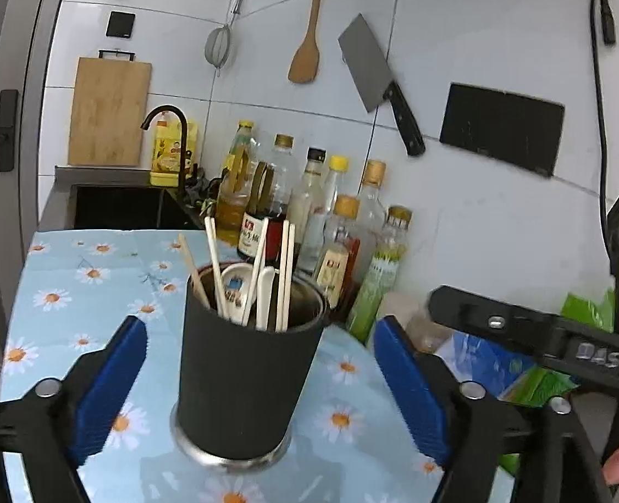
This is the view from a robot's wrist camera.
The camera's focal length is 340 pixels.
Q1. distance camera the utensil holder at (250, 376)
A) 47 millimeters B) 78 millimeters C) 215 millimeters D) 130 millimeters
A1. C) 215 millimeters

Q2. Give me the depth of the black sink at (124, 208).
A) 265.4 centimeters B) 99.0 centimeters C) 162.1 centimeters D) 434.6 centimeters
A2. B) 99.0 centimeters

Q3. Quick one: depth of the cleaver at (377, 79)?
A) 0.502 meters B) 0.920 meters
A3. A) 0.502 meters

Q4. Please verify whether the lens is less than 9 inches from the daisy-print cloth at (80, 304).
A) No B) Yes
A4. A) No

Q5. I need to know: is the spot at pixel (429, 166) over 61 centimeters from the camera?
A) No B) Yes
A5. A) No

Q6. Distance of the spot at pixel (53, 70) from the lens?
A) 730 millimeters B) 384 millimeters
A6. A) 730 millimeters

